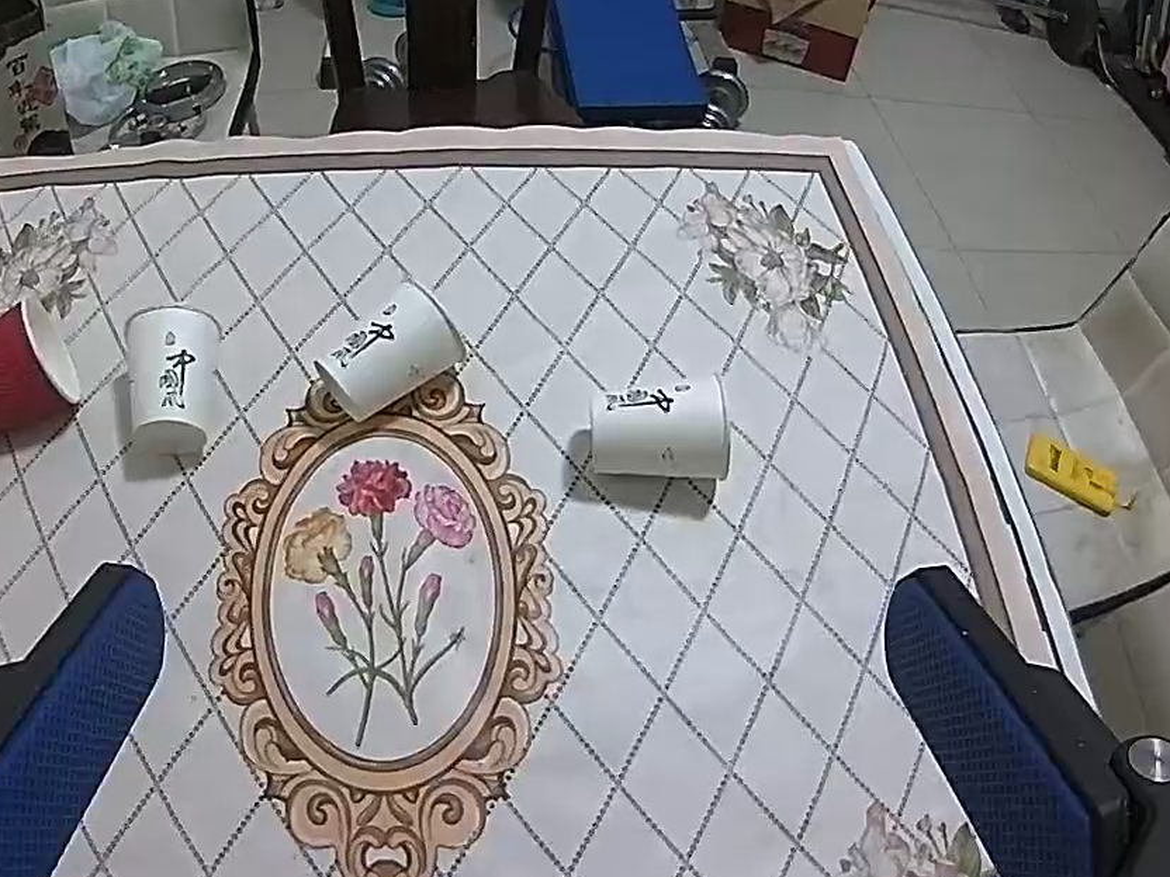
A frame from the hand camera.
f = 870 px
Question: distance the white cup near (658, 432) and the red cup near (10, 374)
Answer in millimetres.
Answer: around 450 millimetres

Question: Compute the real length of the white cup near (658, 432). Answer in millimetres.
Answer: around 91 millimetres

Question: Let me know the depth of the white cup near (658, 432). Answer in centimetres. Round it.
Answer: around 55 centimetres

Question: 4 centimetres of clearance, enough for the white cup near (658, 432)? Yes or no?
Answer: no

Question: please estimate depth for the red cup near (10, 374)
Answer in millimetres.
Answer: around 534 millimetres

